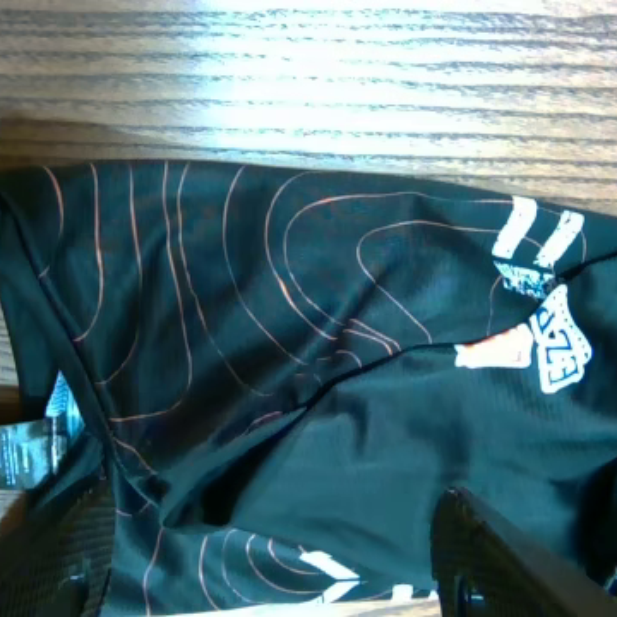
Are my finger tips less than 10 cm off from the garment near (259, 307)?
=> yes
